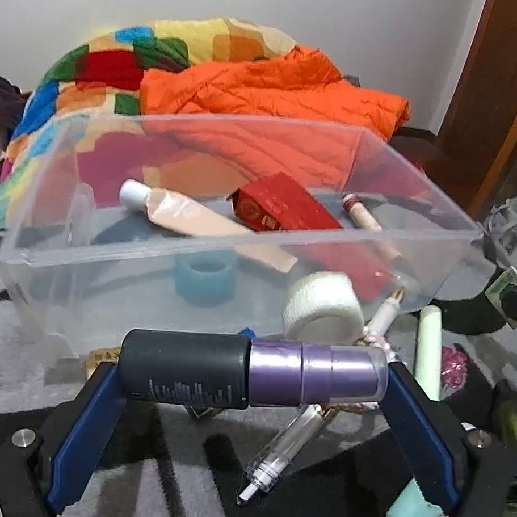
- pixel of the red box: (281, 204)
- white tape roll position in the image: (323, 305)
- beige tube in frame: Y
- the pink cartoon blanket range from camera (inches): Not in frame
